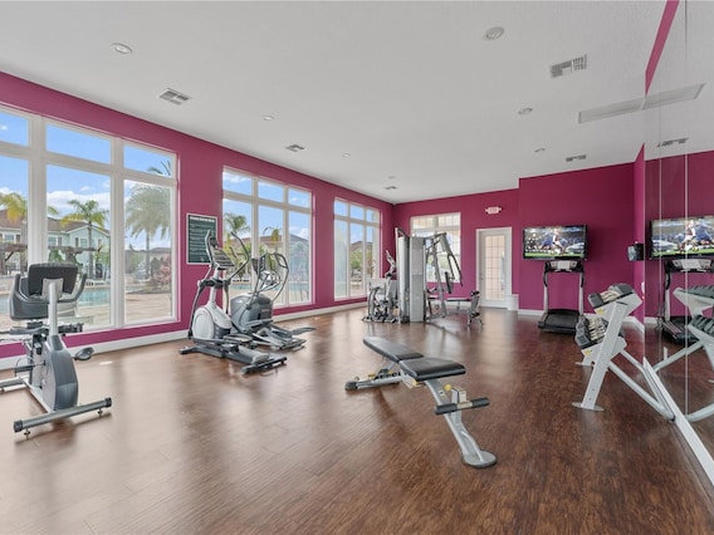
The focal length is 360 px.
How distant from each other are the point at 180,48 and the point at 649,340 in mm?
6237

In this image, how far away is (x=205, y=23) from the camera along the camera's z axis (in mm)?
3159

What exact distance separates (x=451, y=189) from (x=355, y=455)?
8918mm

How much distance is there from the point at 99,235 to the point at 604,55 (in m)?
6.44

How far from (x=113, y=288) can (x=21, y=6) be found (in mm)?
3283

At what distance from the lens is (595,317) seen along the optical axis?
137 inches

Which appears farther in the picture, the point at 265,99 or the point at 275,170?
the point at 275,170

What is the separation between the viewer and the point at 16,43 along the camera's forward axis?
3359 mm

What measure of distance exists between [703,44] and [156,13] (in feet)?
13.1

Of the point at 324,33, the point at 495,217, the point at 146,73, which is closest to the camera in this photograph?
the point at 324,33

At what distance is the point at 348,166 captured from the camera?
784cm

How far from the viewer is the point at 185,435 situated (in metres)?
2.45

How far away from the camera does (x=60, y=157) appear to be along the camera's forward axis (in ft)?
14.5

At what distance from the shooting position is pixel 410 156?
717 centimetres

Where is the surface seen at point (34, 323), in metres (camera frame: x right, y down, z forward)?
(-2.75, 0.48, 2.93)

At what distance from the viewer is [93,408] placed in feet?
8.94

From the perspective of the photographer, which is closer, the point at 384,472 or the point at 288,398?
the point at 384,472

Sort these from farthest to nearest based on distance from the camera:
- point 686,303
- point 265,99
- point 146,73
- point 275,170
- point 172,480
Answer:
1. point 275,170
2. point 265,99
3. point 146,73
4. point 686,303
5. point 172,480

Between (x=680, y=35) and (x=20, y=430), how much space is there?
5.50 metres

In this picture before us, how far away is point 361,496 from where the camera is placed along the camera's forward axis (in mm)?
1821

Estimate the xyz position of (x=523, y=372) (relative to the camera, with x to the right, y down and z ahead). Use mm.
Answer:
(1816, 1150, 4032)

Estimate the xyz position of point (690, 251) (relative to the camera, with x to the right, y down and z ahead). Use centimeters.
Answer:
(240, -11, 271)

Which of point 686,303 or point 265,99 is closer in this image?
point 686,303
